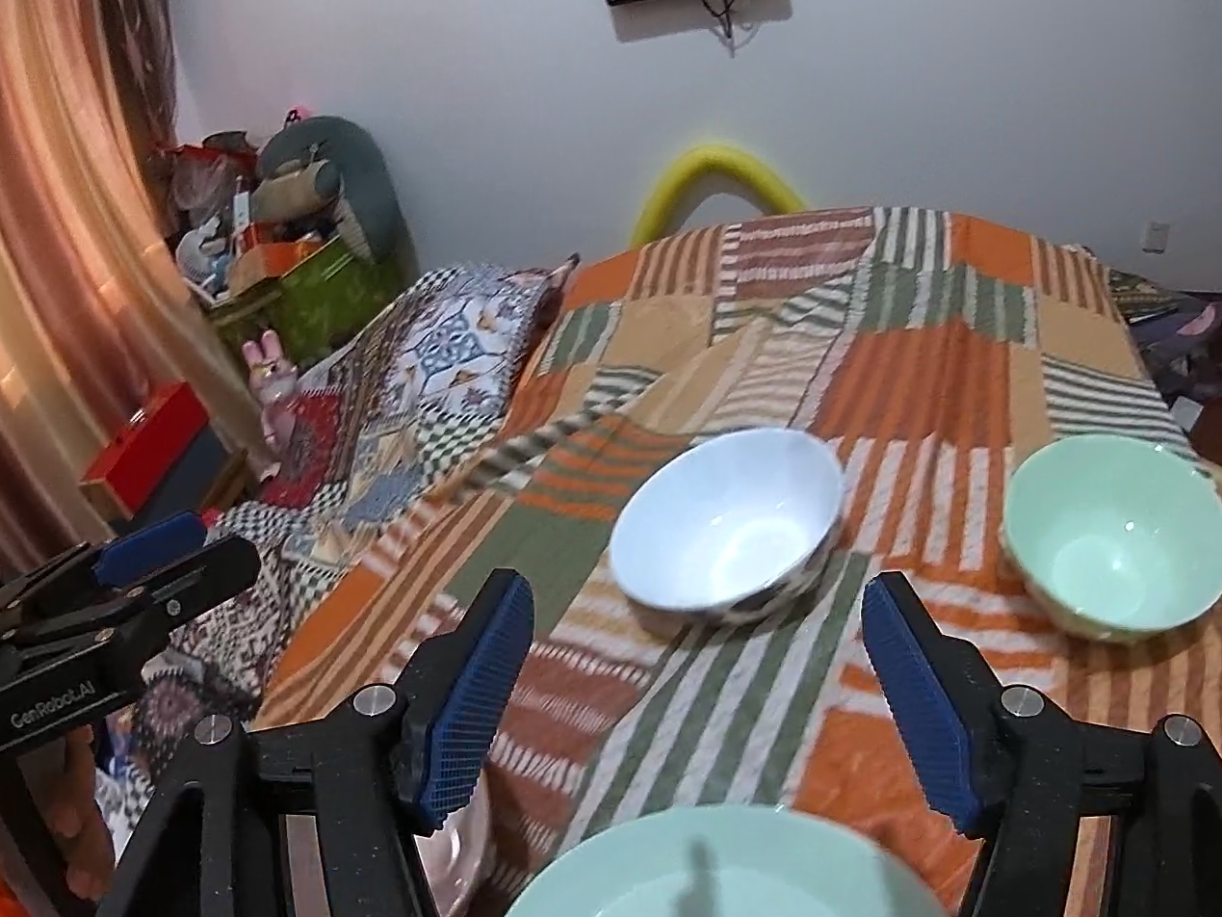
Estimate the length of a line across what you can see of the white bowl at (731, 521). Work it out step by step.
True span ≈ 14.3 cm
Opposite edges: (613, 578), (842, 471)
Span in the image = √((842 - 613)² + (578 - 471)²) = 253 px
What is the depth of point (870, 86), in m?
1.177
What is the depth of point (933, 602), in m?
0.301
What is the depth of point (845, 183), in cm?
135.1
